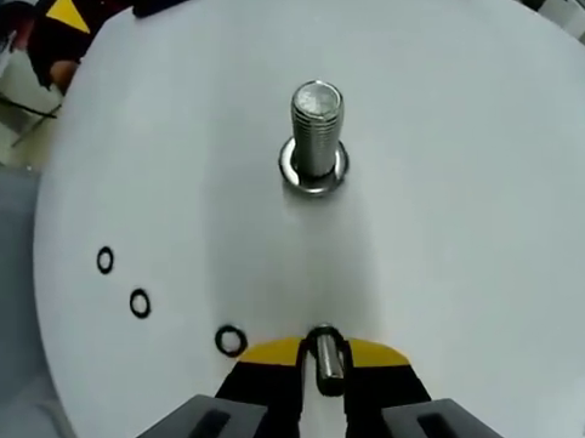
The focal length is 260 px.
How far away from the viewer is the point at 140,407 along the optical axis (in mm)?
118

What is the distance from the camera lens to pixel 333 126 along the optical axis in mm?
84

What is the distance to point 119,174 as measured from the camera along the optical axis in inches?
6.14

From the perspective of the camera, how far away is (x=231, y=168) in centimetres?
14.9

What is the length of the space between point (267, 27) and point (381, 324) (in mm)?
242

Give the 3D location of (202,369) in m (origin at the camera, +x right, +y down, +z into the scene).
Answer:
(-0.054, 0.085, 0.124)

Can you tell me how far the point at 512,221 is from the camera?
5.11 inches

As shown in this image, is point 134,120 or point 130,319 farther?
point 134,120

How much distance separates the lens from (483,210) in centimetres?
13.3

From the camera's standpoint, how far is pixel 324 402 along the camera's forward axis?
0.115m

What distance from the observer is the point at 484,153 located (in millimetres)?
142

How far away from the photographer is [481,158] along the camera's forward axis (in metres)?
0.141

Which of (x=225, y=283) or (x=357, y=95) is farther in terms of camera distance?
(x=357, y=95)

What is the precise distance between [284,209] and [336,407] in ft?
0.380

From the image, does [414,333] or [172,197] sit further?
[172,197]

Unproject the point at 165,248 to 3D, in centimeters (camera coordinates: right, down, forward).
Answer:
(-7.6, 1.7, 14.1)

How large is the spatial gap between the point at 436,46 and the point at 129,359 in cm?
34.6

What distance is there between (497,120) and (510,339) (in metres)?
0.167

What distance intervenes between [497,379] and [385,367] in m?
0.121

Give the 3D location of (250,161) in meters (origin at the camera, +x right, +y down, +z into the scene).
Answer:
(-0.025, -0.034, 0.149)

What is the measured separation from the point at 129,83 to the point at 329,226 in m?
0.220
